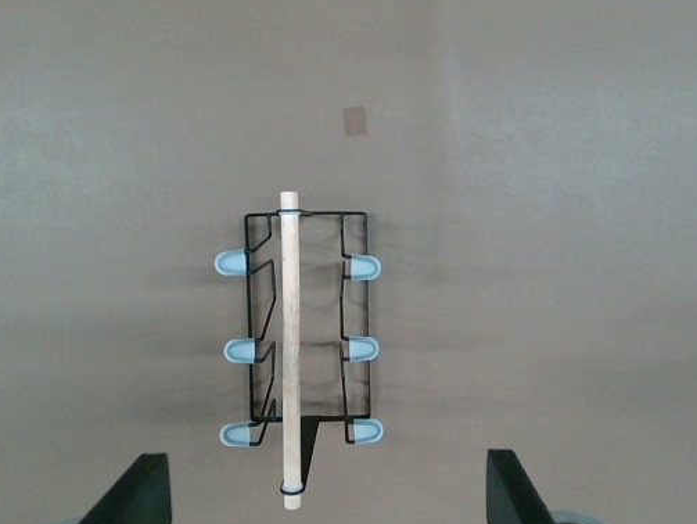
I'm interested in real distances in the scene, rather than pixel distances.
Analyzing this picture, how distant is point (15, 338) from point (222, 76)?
366 millimetres

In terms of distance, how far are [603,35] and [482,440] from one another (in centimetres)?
46.5

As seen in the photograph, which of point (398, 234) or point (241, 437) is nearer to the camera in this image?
point (241, 437)

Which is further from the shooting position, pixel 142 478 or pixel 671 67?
pixel 671 67

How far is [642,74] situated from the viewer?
57.0 centimetres

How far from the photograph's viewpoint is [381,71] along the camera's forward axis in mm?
573

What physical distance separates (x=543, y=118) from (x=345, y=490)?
46.8 cm

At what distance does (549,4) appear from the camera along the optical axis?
1.855 feet

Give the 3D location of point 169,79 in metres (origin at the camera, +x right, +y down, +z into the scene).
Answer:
(-0.191, -0.195, 0.577)

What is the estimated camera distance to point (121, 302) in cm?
59.5

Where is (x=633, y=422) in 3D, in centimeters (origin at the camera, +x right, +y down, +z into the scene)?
(32.4, 18.2, 59.8)

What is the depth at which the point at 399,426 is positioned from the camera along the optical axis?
602mm

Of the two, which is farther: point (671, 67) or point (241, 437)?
point (671, 67)

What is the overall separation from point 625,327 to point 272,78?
47.6 centimetres

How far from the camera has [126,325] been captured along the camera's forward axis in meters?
0.597

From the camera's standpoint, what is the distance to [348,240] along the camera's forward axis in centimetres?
58.7

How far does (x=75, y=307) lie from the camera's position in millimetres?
596

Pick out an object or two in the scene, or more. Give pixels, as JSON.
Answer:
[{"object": "wire rack", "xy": [298, 350]}]
